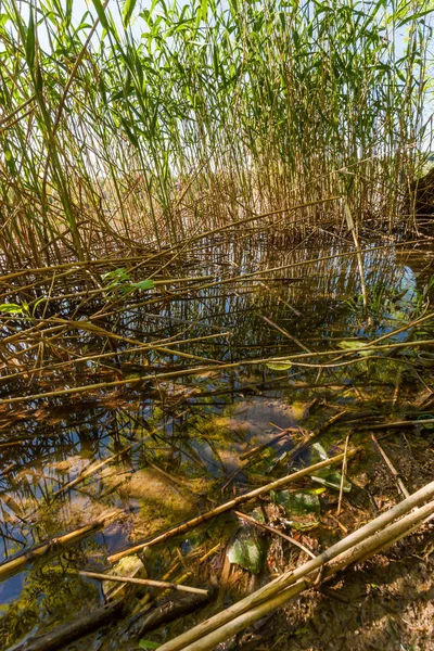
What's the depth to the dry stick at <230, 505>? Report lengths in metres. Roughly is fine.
0.75 metres
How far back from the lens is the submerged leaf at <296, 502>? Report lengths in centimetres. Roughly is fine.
74 centimetres
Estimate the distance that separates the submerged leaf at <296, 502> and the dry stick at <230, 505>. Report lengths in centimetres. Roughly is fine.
12 centimetres
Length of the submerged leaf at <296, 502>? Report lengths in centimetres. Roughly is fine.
9 centimetres
